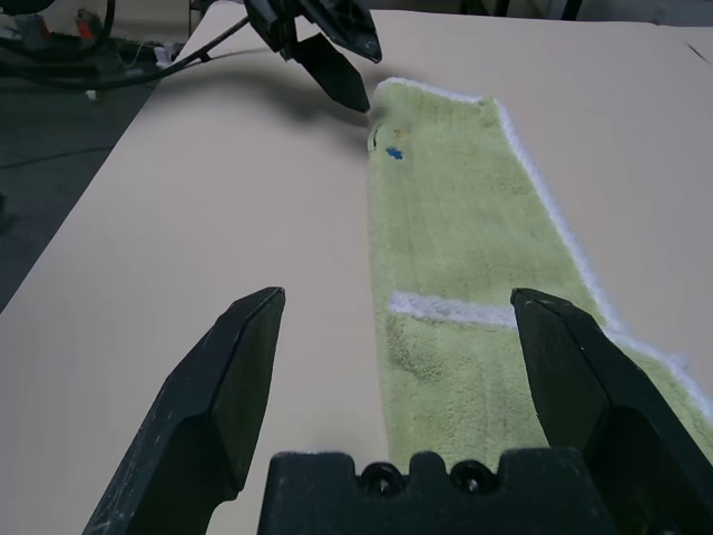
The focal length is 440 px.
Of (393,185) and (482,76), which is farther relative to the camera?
(482,76)

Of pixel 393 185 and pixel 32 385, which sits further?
pixel 393 185

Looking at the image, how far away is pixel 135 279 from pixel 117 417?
7.4 cm

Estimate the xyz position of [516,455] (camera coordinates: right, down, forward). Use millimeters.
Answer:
(25, 28, 66)

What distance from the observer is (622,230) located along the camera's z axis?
0.898 ft

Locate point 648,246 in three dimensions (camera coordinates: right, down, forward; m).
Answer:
(0.180, -0.015, 0.264)

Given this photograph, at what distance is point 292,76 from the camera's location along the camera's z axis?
0.399 meters

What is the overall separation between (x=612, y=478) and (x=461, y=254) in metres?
0.166

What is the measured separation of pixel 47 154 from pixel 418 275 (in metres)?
1.790

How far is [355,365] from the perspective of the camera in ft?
0.640

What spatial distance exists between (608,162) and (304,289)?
0.259m

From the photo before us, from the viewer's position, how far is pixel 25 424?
16.6 centimetres

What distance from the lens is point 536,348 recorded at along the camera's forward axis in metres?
0.109

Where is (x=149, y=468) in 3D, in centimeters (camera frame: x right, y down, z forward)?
(-3.1, 3.0, 6.7)

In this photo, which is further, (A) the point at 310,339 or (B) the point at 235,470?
(A) the point at 310,339

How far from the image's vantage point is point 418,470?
6.5 centimetres

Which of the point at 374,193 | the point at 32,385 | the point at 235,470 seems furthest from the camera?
the point at 374,193

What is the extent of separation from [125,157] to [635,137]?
391 mm

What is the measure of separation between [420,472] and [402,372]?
0.410 feet

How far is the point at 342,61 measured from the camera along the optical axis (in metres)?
0.326

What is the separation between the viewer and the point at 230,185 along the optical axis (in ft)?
0.916

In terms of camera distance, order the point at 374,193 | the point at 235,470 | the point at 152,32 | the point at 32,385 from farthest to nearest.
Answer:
the point at 152,32, the point at 374,193, the point at 32,385, the point at 235,470

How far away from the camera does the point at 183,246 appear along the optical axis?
0.780ft
